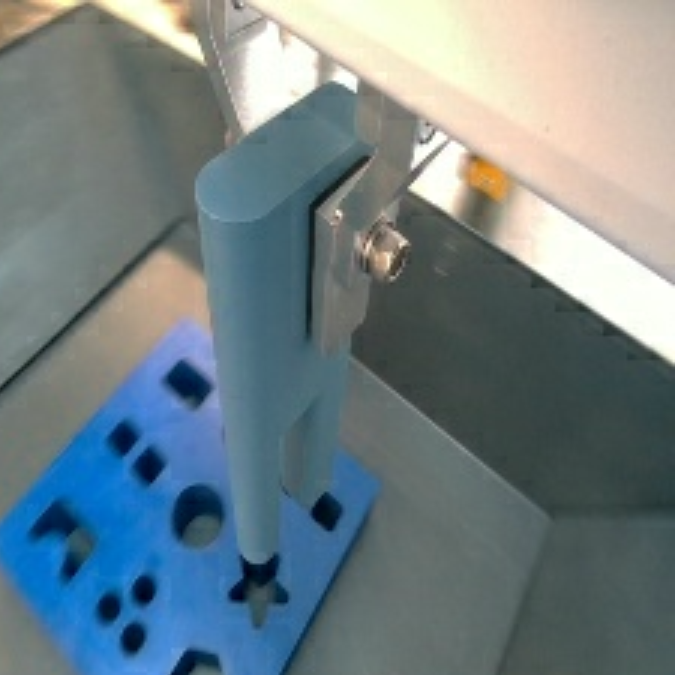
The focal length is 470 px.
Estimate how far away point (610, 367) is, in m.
0.363
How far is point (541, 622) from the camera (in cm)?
38.2
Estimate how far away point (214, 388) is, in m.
0.434
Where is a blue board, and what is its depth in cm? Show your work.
Location: (124, 550)
Edges: (64, 453), (292, 648)
Size in the image = √((292 - 64)² + (648 - 453)²) = 300 px
Real size ≈ 22.5 cm
Distance from the camera = focal length × real size / size in the image = 470 × 22.5 / 300 = 35.2 cm
